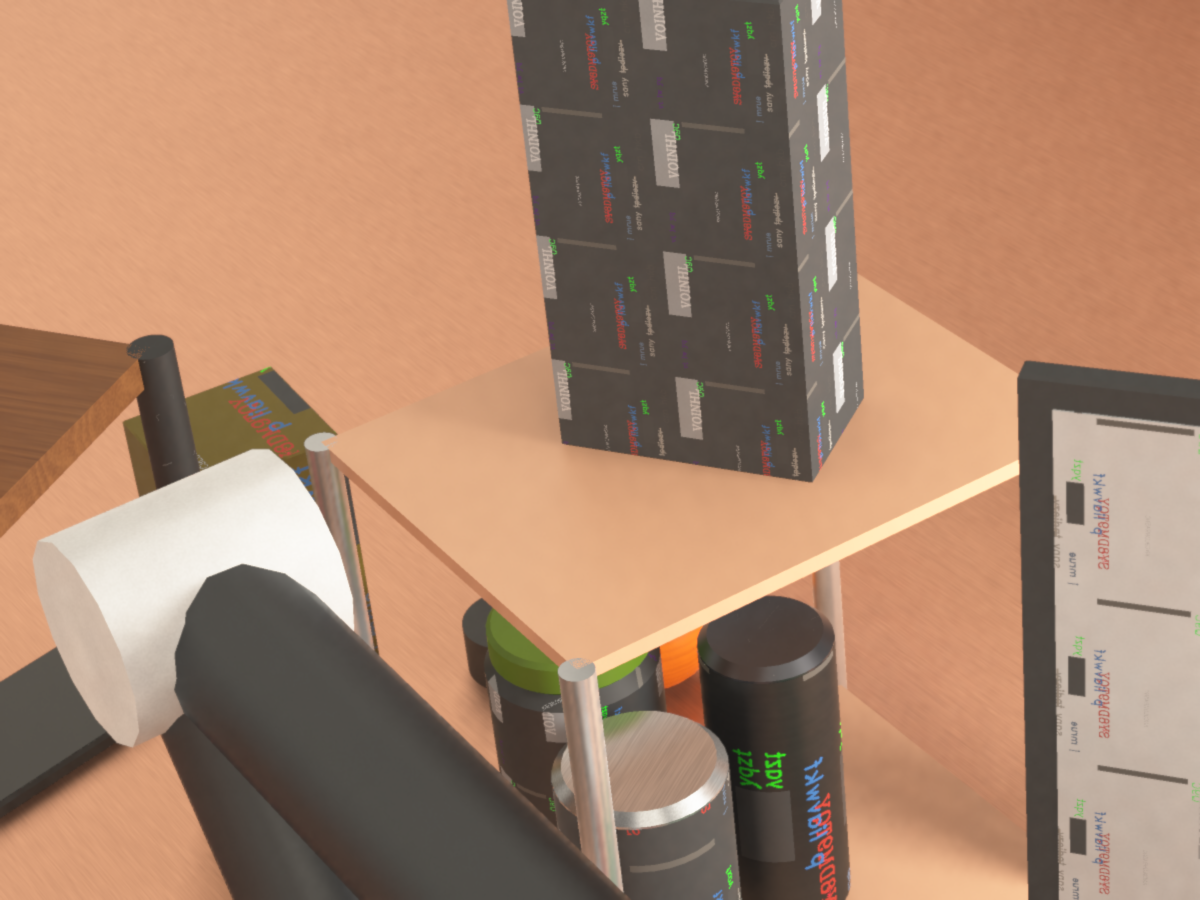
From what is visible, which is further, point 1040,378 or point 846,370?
point 846,370

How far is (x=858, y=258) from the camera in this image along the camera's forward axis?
5.353 feet

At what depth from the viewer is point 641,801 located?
1070 mm

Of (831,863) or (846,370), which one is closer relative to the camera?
(846,370)

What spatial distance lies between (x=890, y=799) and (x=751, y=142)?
14.67 inches

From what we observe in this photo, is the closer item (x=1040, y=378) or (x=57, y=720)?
(x=1040, y=378)

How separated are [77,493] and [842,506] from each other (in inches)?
23.40

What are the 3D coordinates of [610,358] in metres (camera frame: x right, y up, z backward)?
(0.004, 0.033, -1.050)

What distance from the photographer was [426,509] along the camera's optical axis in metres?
1.056

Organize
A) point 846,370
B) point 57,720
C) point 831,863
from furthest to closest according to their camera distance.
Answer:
point 57,720
point 831,863
point 846,370

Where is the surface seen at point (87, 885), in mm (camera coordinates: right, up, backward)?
(-219, -186, -1256)

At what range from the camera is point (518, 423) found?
3.600 feet

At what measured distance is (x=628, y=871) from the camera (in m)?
1.077

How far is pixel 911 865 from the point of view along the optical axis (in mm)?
1208

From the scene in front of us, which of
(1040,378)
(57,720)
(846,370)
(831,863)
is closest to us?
(1040,378)

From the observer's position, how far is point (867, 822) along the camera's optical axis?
123.2 centimetres

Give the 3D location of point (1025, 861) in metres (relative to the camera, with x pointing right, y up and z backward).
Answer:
(0.174, -0.168, -1.203)

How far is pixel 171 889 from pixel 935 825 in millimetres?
324

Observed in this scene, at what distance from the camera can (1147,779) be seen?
78.4 cm

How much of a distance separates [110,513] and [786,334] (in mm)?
270

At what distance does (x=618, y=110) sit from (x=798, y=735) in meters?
0.270

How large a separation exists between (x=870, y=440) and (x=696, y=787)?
141 millimetres

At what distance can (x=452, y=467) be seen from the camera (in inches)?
42.40
